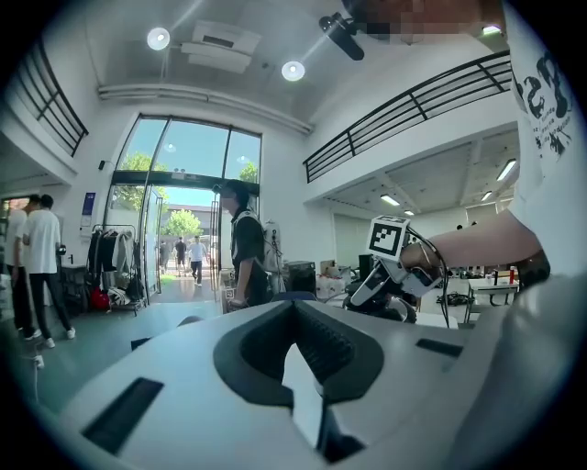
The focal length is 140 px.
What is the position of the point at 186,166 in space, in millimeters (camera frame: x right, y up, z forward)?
(-2703, 1702, 2814)

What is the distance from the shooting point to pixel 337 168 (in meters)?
3.11

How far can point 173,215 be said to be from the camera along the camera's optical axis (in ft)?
9.05

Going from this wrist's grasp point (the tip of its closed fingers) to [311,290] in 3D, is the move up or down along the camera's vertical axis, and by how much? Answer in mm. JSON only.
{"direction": "down", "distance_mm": 1179}

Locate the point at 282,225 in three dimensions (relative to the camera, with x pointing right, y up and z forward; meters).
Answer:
(-0.280, 0.225, 3.814)

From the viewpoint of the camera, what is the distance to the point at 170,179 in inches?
98.07

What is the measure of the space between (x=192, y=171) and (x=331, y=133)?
3.98 meters

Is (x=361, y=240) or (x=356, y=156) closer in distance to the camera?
(x=356, y=156)

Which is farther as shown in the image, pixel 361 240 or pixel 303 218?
pixel 361 240

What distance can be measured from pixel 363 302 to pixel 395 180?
13.992 feet

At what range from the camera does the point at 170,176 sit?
2.48 metres

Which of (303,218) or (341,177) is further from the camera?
(303,218)

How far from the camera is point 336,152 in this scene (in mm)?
3294

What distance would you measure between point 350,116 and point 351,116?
0.105 feet

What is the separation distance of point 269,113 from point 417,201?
21.298 ft

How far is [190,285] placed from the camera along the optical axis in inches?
112.71

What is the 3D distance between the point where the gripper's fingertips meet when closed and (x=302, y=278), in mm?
2752

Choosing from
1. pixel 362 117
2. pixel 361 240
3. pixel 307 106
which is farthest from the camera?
pixel 361 240

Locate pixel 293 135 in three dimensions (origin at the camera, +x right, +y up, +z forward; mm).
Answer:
(0, 3512, 4356)

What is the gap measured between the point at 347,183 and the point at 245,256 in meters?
2.84

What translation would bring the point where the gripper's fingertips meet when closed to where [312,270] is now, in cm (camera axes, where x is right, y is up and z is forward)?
(40.4, -73.8, 278.5)

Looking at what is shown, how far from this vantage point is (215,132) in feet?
10.71

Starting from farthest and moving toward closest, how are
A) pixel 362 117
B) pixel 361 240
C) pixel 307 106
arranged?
pixel 361 240
pixel 307 106
pixel 362 117

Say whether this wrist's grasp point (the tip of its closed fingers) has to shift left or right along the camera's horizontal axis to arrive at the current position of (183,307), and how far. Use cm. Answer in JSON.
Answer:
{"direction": "left", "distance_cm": 235.9}

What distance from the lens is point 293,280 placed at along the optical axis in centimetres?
258.0

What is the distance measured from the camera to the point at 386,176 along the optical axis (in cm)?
287.3

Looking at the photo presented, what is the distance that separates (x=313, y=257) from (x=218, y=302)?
2880 mm
